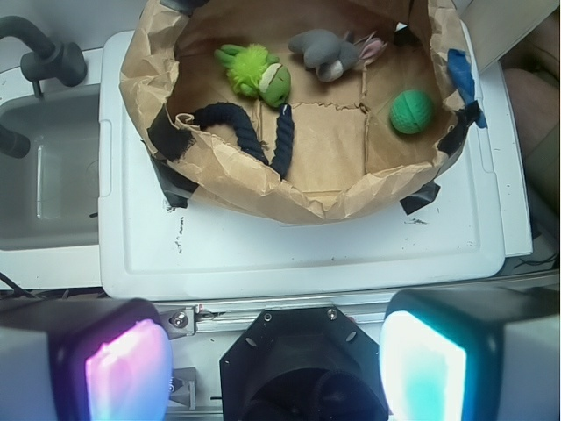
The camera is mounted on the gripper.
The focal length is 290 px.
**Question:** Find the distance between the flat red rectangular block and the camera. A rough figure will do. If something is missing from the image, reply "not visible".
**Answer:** not visible

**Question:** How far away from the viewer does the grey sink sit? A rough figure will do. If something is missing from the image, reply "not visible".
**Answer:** 0.34 m

